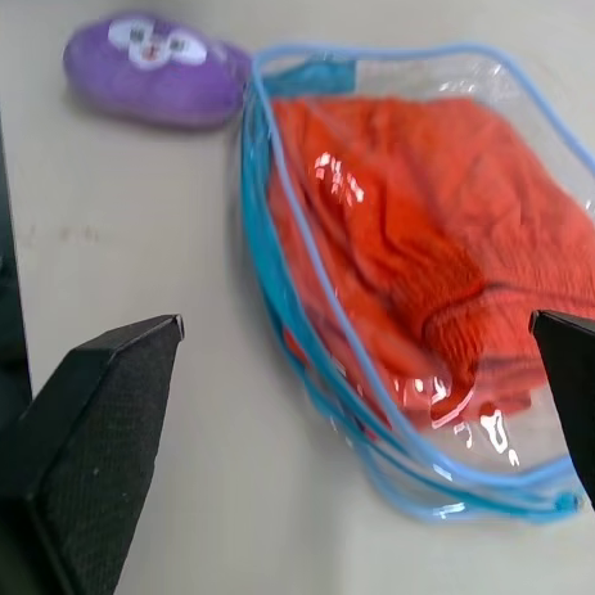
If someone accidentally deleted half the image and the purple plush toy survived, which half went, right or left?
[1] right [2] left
[1]
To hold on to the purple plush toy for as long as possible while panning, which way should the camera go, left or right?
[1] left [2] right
[1]
